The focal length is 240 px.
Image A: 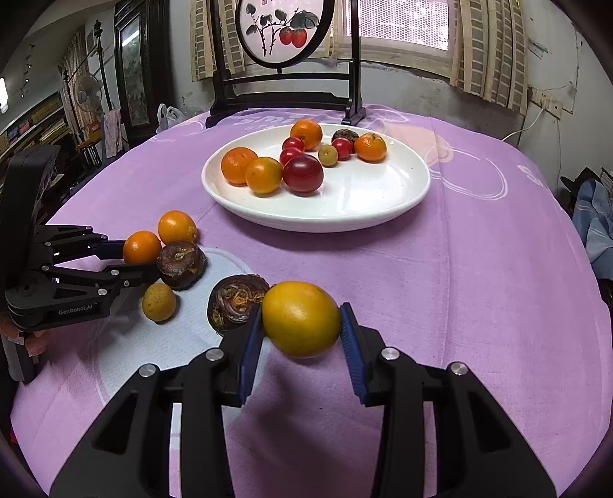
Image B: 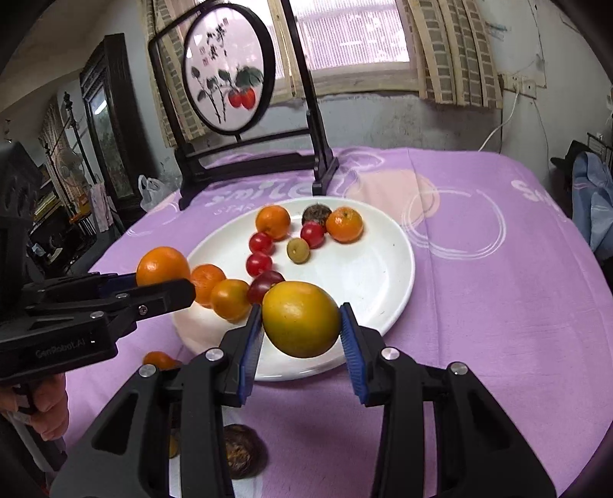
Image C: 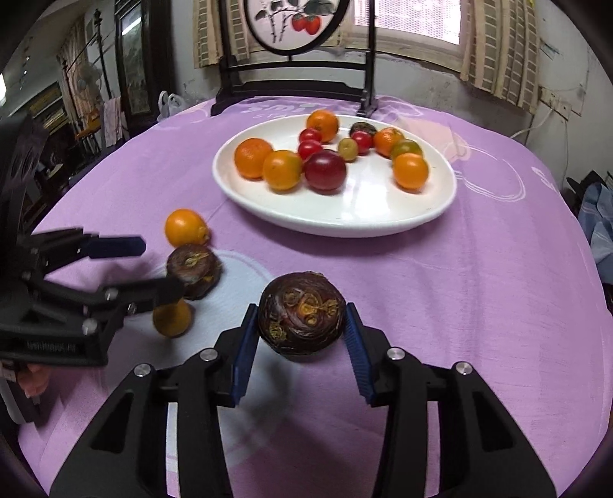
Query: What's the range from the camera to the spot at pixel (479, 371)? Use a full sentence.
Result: The spot at pixel (479, 371) lies at roughly 105 millimeters from the camera.
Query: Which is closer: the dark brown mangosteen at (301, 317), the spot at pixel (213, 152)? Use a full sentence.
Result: Between the dark brown mangosteen at (301, 317) and the spot at pixel (213, 152), the one more in the foreground is the dark brown mangosteen at (301, 317).
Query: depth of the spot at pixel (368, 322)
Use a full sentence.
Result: The depth of the spot at pixel (368, 322) is 138 millimeters.
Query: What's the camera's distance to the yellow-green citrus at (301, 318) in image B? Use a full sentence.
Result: Measured from the camera, the yellow-green citrus at (301, 318) in image B is 98 millimeters away.
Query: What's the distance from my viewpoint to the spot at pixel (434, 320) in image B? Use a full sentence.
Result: The distance between the lens and the spot at pixel (434, 320) in image B is 170 millimeters.
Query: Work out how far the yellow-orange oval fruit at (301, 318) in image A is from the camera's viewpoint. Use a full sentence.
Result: Relative to the camera, the yellow-orange oval fruit at (301, 318) in image A sits at a depth of 98 millimeters.
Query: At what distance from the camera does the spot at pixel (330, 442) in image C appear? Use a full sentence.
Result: From where the picture was taken, the spot at pixel (330, 442) in image C is about 92 millimeters away.
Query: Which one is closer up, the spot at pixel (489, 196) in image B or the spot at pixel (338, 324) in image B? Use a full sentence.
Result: Of the spot at pixel (489, 196) in image B and the spot at pixel (338, 324) in image B, nearest the camera position is the spot at pixel (338, 324) in image B.
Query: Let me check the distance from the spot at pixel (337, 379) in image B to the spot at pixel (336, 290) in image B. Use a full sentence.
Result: In the real scene, the spot at pixel (337, 379) in image B and the spot at pixel (336, 290) in image B are separated by 87 millimeters, point to point.
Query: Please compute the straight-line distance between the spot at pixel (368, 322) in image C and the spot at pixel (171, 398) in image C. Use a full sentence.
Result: Measured in 3D, the distance from the spot at pixel (368, 322) in image C to the spot at pixel (171, 398) in image C is 116 millimeters.
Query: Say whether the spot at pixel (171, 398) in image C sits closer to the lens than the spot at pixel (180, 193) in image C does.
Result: Yes
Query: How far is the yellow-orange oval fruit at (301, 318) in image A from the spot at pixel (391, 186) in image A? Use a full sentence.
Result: The straight-line distance between the yellow-orange oval fruit at (301, 318) in image A and the spot at pixel (391, 186) in image A is 199 millimeters.
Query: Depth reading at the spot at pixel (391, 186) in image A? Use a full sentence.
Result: The spot at pixel (391, 186) in image A lies at roughly 241 millimeters from the camera.
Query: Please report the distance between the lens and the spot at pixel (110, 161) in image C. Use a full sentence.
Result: From where the picture was taken, the spot at pixel (110, 161) in image C is about 319 millimeters away.
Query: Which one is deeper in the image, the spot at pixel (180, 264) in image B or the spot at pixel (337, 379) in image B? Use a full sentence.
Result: Measured from the camera, the farther of the spot at pixel (337, 379) in image B and the spot at pixel (180, 264) in image B is the spot at pixel (337, 379) in image B.
